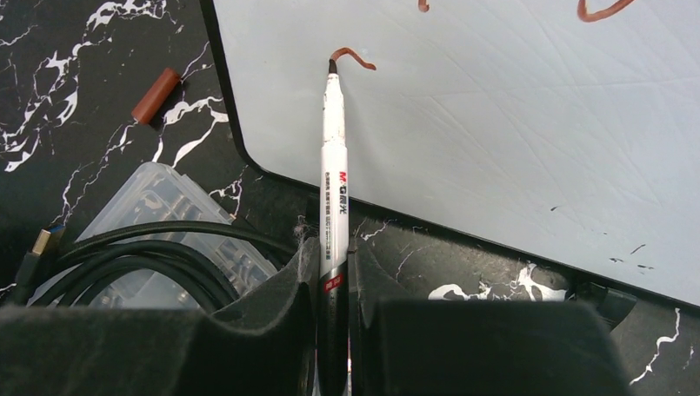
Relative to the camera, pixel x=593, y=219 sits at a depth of 6.2 inches.
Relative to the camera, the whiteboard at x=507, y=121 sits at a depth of 5.5 inches.
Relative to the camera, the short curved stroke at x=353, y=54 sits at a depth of 5.6 inches.
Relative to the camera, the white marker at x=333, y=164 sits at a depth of 5.3 inches.
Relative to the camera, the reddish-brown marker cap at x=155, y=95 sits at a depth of 10.1 inches.
